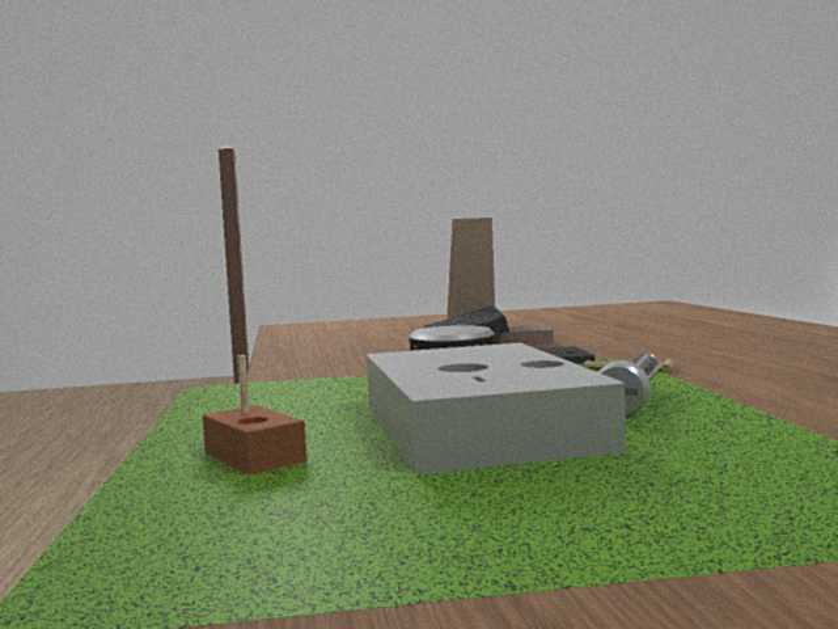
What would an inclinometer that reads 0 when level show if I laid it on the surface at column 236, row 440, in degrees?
90
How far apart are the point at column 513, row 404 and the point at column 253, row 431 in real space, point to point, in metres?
0.149
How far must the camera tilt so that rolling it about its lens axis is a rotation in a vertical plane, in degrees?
6
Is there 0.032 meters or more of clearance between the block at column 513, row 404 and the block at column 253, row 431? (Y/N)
Y.
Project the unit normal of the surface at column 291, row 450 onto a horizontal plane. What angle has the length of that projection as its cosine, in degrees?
0
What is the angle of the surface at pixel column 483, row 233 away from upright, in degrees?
0
